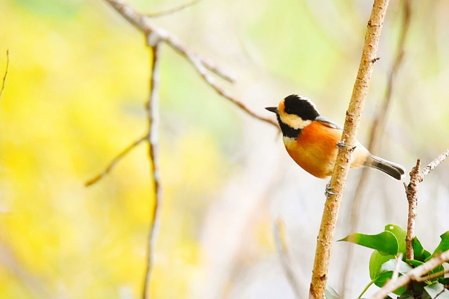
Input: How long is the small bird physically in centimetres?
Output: I'd say 13.8 cm.
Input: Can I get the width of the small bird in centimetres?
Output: Around 5.1 cm across.
